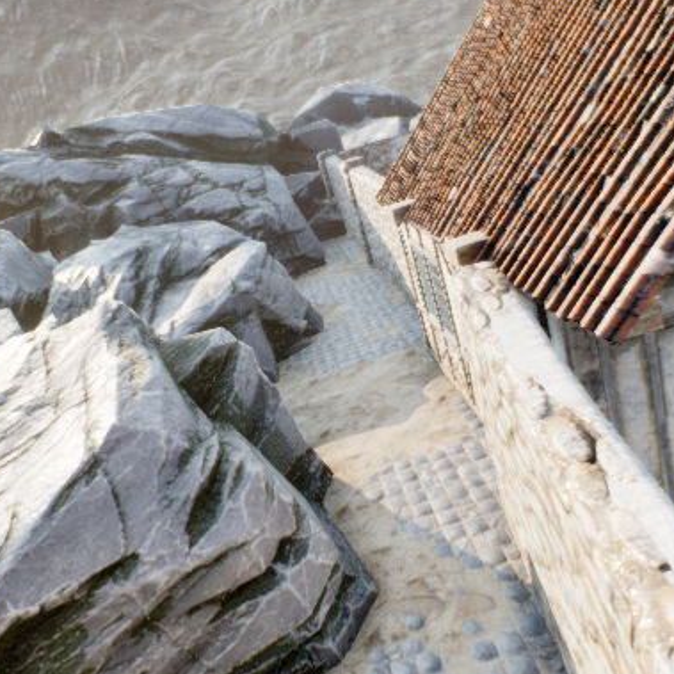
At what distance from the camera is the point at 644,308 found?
160 inches

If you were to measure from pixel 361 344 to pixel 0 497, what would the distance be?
8.53 meters

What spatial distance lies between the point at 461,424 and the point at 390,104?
25910 millimetres

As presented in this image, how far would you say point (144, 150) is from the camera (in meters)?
21.1

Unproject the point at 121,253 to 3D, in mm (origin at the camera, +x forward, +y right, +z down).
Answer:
(14069, -5630, -2196)

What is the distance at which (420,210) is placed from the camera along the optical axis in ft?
28.1

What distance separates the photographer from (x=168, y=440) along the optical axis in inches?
198

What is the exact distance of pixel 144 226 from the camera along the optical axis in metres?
17.7

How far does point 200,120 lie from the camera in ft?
76.2

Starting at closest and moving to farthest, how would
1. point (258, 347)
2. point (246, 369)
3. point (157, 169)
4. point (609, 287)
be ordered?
point (609, 287), point (246, 369), point (258, 347), point (157, 169)

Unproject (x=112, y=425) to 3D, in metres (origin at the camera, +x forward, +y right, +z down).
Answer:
(4.95, -2.03, 0.79)

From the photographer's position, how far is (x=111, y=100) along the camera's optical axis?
234 feet

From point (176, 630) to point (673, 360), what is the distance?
15.7 ft

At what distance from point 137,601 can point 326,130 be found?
2278 centimetres

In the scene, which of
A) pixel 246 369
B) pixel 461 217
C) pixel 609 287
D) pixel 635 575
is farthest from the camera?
pixel 246 369

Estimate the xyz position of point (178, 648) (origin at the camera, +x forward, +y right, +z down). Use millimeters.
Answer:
(4820, -1361, 2606)

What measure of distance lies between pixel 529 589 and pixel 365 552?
5.98ft

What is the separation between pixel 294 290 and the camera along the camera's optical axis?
14.0 meters

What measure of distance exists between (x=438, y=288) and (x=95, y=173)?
49.7 ft

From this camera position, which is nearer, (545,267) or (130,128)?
(545,267)

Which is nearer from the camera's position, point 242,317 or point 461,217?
point 461,217

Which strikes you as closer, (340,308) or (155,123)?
(340,308)

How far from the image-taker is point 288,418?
8.12 m
